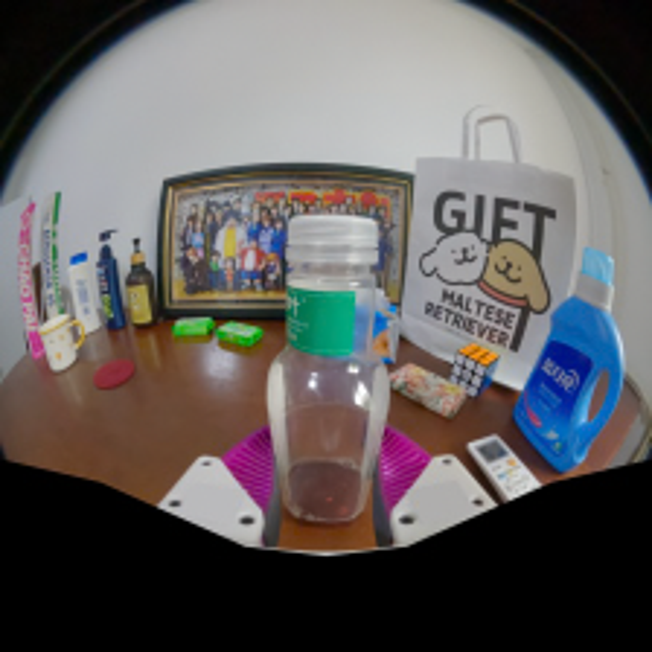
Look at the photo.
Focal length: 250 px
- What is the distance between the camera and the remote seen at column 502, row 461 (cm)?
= 17.7
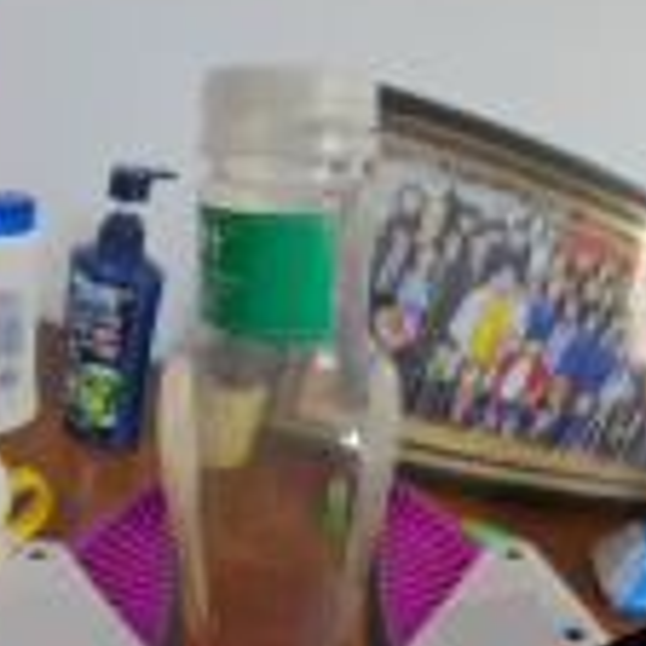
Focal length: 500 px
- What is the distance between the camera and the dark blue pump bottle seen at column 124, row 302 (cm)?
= 34.2
